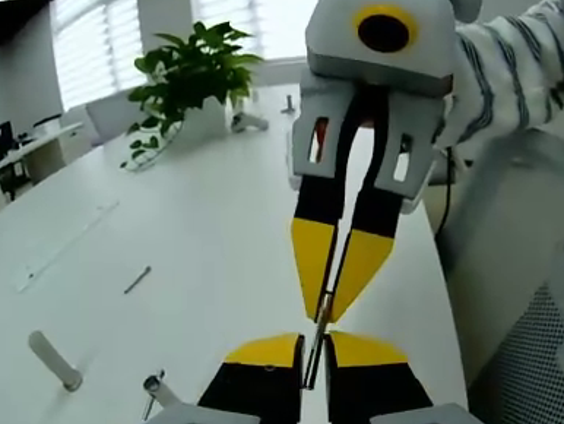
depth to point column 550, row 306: 178 mm
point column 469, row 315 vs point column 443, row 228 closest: Point column 469, row 315
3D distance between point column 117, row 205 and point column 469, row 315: 620 mm
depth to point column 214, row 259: 374 mm
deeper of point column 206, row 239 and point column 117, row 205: Point column 117, row 205
